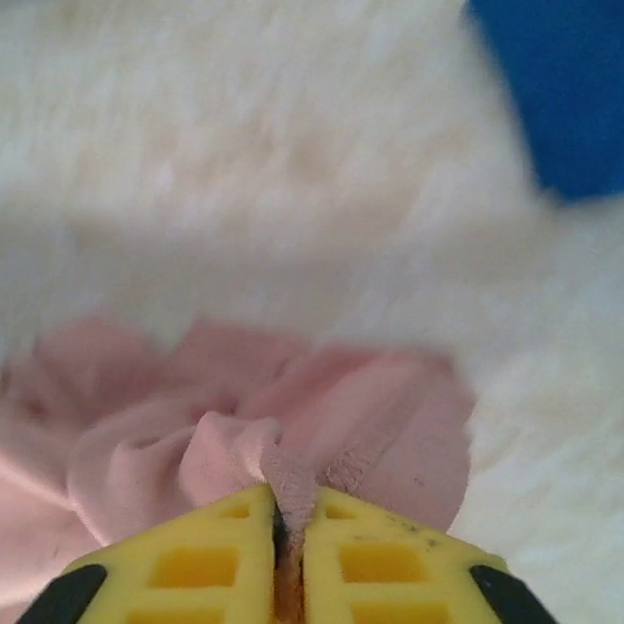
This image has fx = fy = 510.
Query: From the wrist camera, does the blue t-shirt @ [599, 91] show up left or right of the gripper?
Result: right
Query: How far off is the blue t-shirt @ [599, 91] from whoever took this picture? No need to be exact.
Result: 26 cm
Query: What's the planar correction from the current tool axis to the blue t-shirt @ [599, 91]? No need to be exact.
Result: right by 16 cm, up by 6 cm
